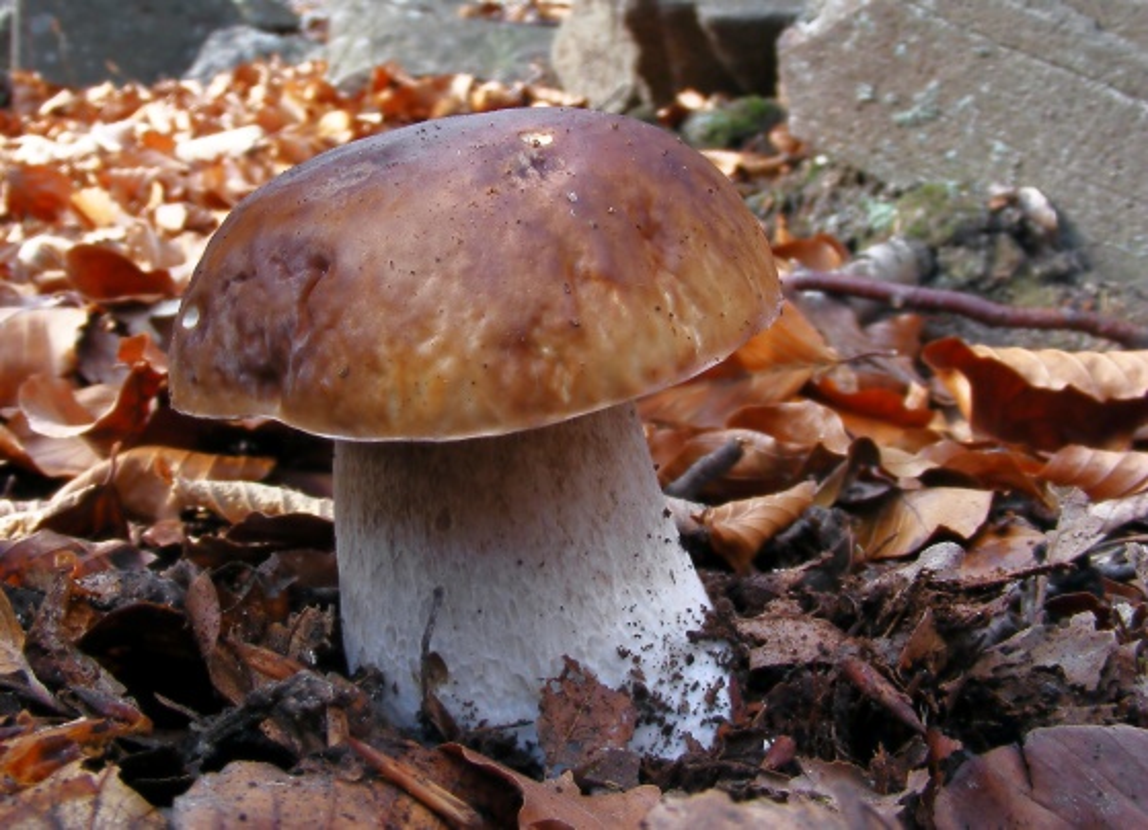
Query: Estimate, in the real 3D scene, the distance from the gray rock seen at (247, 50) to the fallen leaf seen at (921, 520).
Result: about 97.9 centimeters
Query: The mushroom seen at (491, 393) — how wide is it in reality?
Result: about 11.7 centimeters
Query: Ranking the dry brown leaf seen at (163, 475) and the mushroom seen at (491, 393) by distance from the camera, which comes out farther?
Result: the dry brown leaf
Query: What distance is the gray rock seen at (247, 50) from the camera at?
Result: about 125.2 centimeters
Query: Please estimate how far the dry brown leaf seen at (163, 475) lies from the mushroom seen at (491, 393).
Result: about 15.7 centimeters
